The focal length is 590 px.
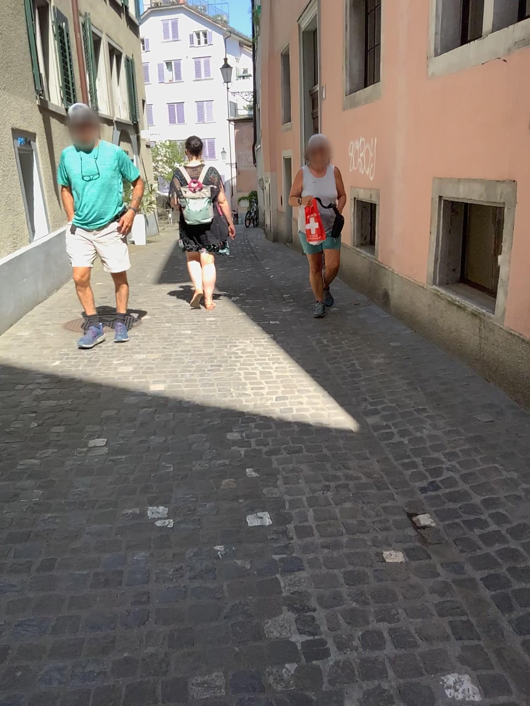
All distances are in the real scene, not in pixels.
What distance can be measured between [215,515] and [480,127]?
2702 millimetres

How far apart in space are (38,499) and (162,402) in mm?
1168

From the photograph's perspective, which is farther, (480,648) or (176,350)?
(176,350)

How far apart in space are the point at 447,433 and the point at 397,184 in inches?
98.1

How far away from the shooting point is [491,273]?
448 centimetres

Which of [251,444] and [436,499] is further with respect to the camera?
[251,444]

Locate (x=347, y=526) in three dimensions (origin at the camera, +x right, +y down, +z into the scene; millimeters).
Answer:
(325, 699, 2346)

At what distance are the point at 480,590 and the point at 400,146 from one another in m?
3.67

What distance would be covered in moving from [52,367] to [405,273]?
2.77 metres

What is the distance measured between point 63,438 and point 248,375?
1380 millimetres

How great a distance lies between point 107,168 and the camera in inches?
179

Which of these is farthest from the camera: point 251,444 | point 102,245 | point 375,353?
point 102,245

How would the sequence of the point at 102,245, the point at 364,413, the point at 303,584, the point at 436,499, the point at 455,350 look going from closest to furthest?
the point at 303,584 < the point at 436,499 < the point at 364,413 < the point at 455,350 < the point at 102,245

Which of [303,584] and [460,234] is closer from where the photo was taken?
[303,584]

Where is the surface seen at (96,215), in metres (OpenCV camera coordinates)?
(-1.30, -1.05, 4.54)

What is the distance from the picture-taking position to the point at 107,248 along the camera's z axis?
15.8 ft

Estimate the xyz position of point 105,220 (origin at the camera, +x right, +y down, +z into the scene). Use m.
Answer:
(-1.27, -1.02, 4.64)

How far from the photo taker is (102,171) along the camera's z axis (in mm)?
4484

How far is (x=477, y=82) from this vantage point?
347 cm

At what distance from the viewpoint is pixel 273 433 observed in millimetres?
3172

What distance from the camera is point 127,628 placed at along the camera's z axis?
71.2 inches

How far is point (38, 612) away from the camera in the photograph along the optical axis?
6.14 ft

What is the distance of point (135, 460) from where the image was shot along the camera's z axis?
9.36 feet
